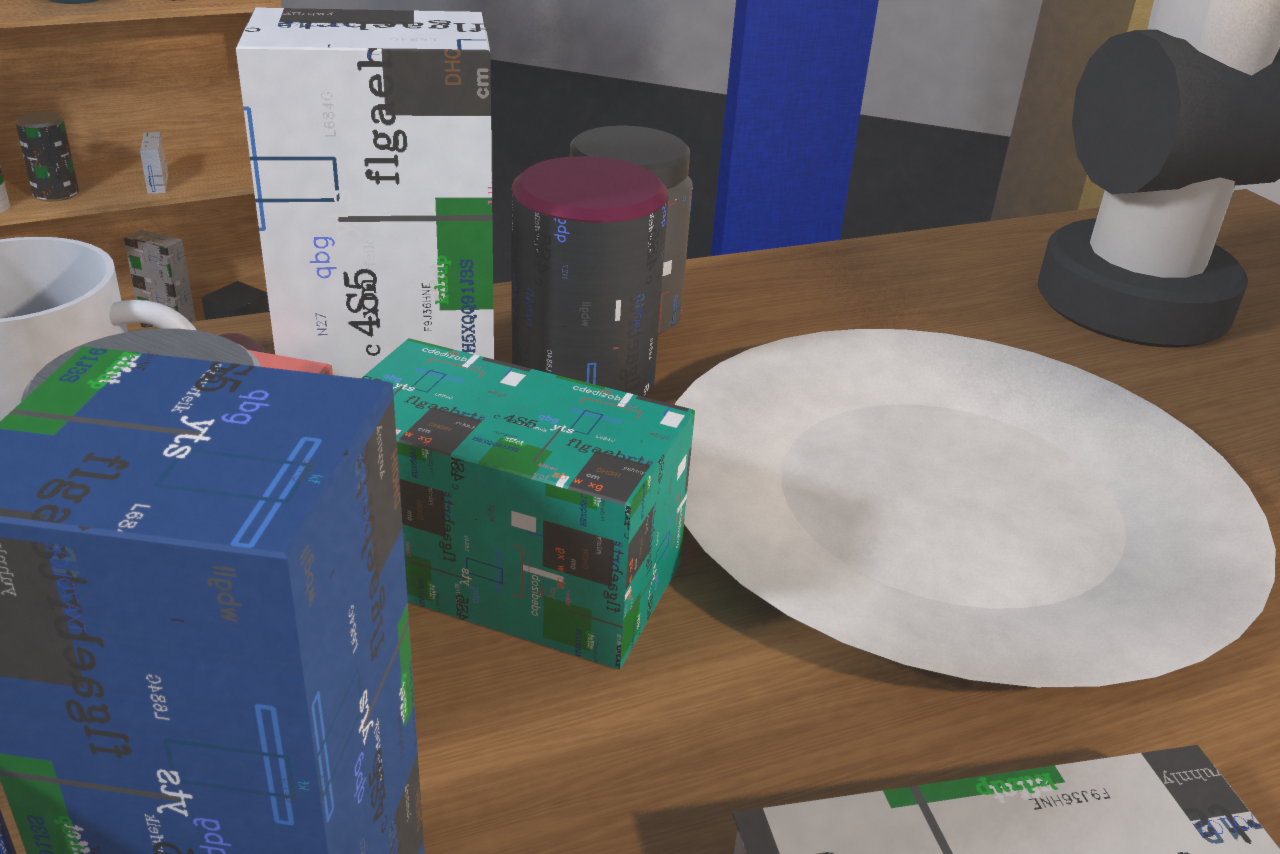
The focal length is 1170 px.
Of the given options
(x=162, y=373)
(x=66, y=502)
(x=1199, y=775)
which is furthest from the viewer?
(x=1199, y=775)

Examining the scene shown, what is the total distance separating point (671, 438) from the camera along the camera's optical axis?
1.409 ft

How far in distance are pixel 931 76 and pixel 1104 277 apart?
276.6cm

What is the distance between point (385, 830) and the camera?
29.3 cm

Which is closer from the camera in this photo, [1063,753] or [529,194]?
[1063,753]

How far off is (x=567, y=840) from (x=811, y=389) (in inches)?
11.55

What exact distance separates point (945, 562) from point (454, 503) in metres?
0.21

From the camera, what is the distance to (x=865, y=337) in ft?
2.08

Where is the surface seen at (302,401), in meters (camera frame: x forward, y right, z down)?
(0.244, -0.071, -0.005)

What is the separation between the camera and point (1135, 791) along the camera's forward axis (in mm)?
375

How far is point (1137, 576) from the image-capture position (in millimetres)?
490

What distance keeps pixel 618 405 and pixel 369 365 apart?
15.0cm

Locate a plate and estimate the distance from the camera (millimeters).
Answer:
(972, 508), 529 millimeters

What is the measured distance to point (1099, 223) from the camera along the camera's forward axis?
699 millimetres

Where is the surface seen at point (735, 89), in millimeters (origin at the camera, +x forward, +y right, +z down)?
(1975, 161, -570)

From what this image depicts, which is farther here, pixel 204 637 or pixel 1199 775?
pixel 1199 775

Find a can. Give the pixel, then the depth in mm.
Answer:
(588, 270), 535 mm

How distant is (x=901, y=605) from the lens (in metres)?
0.46

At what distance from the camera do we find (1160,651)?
1.441ft
